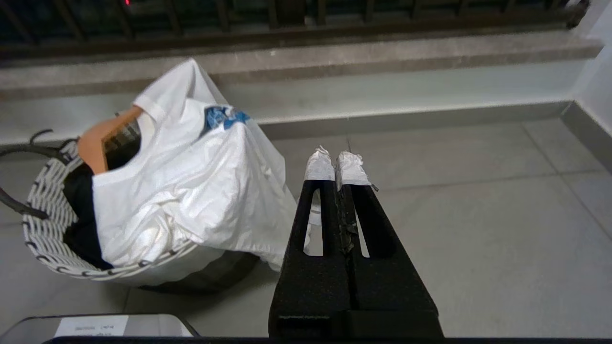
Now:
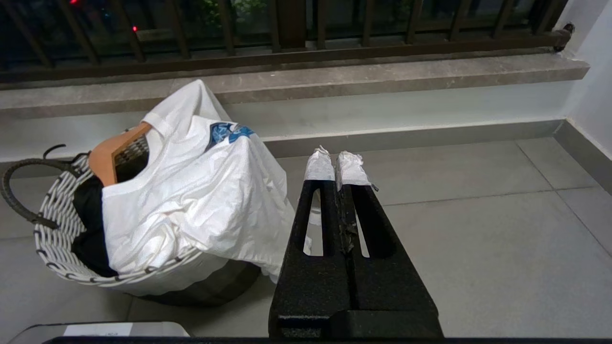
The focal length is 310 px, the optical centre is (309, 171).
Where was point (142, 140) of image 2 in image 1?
[134, 124]
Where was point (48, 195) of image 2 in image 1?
[35, 183]
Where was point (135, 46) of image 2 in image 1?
[123, 22]
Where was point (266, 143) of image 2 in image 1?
[263, 127]
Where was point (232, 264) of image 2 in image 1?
[229, 254]
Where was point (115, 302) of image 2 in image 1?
[113, 290]
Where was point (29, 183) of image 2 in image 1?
[21, 167]
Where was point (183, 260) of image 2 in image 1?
[178, 253]
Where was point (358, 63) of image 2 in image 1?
[360, 41]
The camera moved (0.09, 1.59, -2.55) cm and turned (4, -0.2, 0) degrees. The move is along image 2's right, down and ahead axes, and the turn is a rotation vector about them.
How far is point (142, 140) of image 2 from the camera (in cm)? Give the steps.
Same point in image 1: (134, 124)
Lens distortion: small
With the camera's turn undone = (134, 124) rotated by (-4, 0.2, 0) degrees = (137, 146)
Parallax in y = 146 - 140 = 6 px, too small to triangulate
Depth by eye ≈ 66.8 cm
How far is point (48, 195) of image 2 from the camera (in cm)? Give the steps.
Same point in image 1: (35, 183)
Lens distortion: small
With the camera's turn undone = (35, 183) rotated by (-4, 0.2, 0) degrees = (36, 205)
Parallax in x = 36 - 48 = -12 px
Pixels from centre = 36 - 309 = -273 px
Depth = (focal length * move right - pixels from centre * move ahead) / parallax = (310 * 0.09 - (-273) * (-2.55)) / (-12) = (27.9 - 696.15) / (-12) = -668.25 / (-12) = 55.7 cm
